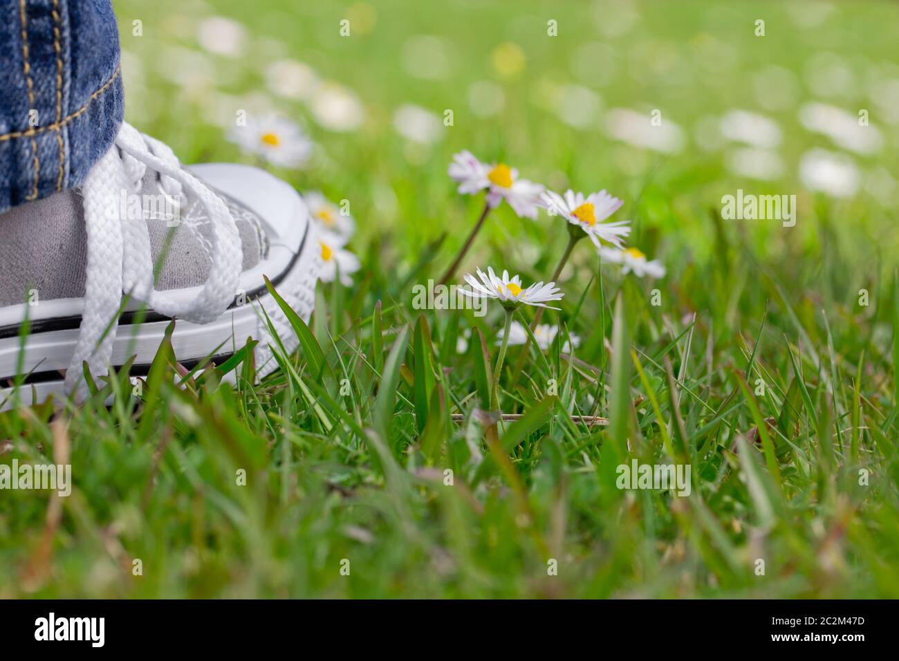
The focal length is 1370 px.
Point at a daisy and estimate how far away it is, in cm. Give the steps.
Pixel: (511, 290)
Opposite edges: (465, 281), (561, 298)
Apparent span = √((561 - 465)² + (298 - 281)²) = 97 px
Real span ≈ 2.2 cm
Depth = focal length × real span / apparent span = 1370 × 2.2 / 97 = 31.1 cm
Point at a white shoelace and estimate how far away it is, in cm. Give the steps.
Pixel: (133, 249)
Opposite edges: (81, 395), (165, 146)
Apparent span = √((165 - 81)² + (395 - 146)²) = 263 px
Real span ≈ 6.0 cm
Depth = focal length × real span / apparent span = 1370 × 6.0 / 263 = 31.3 cm
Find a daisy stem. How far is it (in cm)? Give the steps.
Pixel: (502, 358)
Opposite edges: (494, 406), (510, 308)
Apparent span = √((510 - 494)² + (406 - 308)²) = 99 px
Real span ≈ 2.3 cm
Depth = focal length × real span / apparent span = 1370 × 2.3 / 99 = 31.8 cm
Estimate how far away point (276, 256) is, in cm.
34.0
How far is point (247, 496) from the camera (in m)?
0.257
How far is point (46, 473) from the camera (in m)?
0.274
